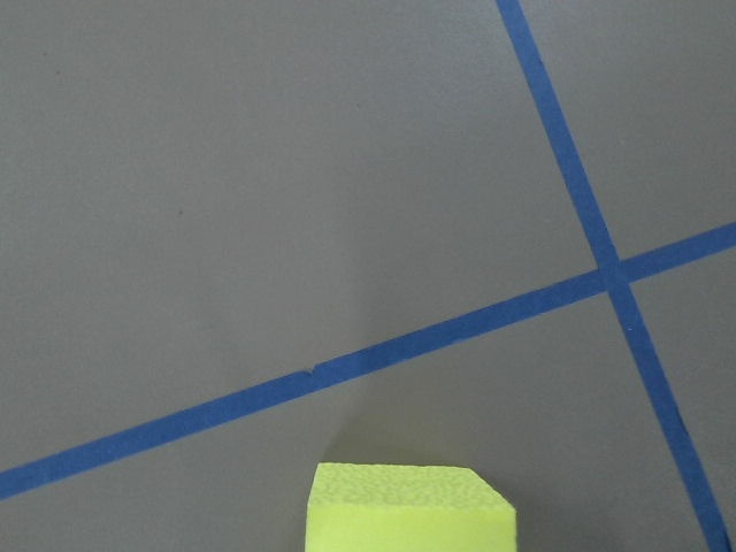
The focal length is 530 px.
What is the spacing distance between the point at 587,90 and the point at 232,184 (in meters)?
0.16

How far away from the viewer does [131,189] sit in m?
0.22

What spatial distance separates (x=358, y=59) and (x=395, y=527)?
18.7 centimetres

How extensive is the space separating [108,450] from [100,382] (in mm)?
27

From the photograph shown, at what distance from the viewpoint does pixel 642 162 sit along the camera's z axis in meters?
0.23

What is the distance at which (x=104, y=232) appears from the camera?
0.724ft

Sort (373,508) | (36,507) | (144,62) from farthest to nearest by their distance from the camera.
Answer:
(144,62) → (36,507) → (373,508)

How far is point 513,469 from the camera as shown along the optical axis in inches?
8.44

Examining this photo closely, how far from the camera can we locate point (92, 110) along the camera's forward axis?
0.746ft

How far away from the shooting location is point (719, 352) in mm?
224

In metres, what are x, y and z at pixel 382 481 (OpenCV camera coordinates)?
(0.005, 0.069, 0.182)

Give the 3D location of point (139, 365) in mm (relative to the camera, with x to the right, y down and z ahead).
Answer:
(-92, 35, 214)

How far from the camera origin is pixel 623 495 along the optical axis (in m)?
0.21

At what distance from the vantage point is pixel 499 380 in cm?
21.9

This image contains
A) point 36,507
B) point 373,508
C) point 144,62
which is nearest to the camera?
point 373,508

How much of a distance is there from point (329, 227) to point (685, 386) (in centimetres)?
16.3

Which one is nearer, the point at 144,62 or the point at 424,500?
the point at 424,500

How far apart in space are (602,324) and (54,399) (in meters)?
0.23

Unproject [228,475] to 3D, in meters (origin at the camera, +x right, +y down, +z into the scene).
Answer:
(-0.055, 0.078, 0.210)

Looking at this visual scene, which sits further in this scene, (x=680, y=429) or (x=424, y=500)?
(x=680, y=429)

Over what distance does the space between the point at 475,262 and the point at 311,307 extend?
0.234ft

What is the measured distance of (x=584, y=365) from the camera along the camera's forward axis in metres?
0.22

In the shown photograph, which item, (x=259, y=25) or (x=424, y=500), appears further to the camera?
(x=259, y=25)
